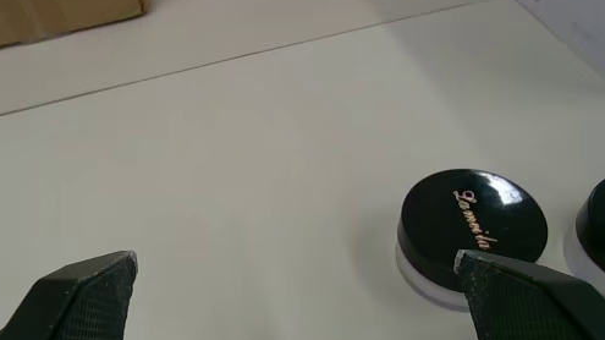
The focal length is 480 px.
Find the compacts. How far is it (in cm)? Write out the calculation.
Location: (471, 221)
Opposite edges: (402, 273), (522, 189)
Size in the image = √((522 - 402)² + (273 - 189)²) = 146 px
Actual size ≈ 5.6 cm
Distance from the camera = focal length · actual size / size in the image = 480 · 5.6 / 146 = 18.4 cm
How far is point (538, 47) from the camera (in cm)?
28.2
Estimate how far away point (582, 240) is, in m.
0.18
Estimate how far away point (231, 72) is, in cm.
30.8
